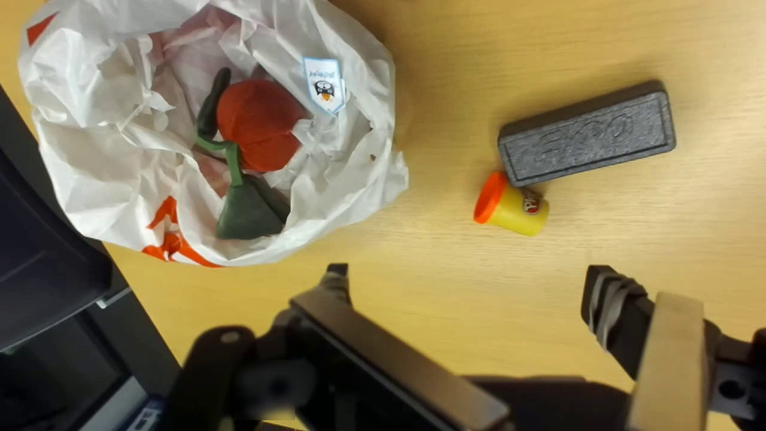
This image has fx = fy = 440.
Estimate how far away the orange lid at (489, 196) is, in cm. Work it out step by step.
Actual span ≈ 5.1 cm
Endpoints: (478, 223), (501, 172)
Apparent span = sqrt((501 - 478)^2 + (223 - 172)^2) = 56 px
Depth = focal length * actual span / apparent span = 440 * 5.1 / 56 = 40.1 cm
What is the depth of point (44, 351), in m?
3.320
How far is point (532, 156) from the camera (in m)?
0.372
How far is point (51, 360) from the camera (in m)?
3.359
